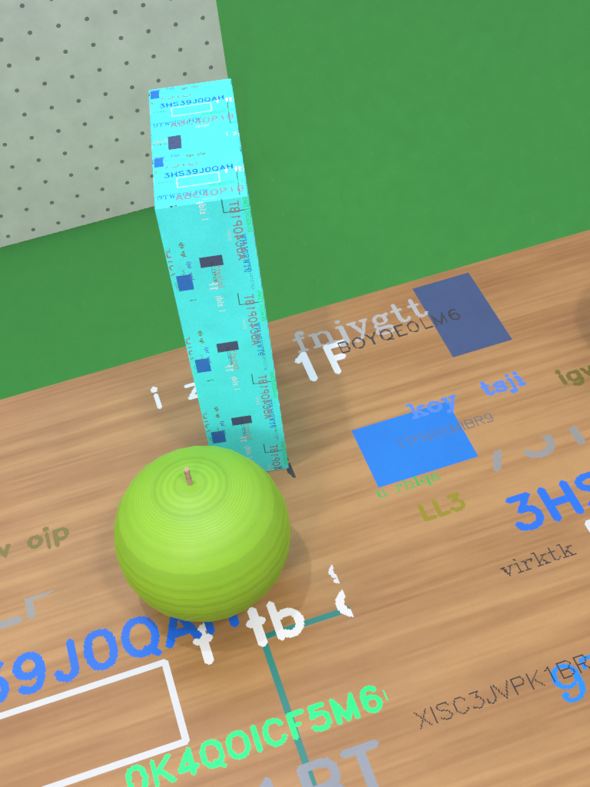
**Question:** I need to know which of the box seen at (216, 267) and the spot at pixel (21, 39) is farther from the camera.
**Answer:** the spot at pixel (21, 39)

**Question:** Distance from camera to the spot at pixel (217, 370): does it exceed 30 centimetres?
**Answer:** yes

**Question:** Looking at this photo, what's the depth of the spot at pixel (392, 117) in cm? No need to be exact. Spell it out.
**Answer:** two hundred seventeen centimetres

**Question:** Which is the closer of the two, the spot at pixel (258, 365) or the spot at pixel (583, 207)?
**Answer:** the spot at pixel (258, 365)

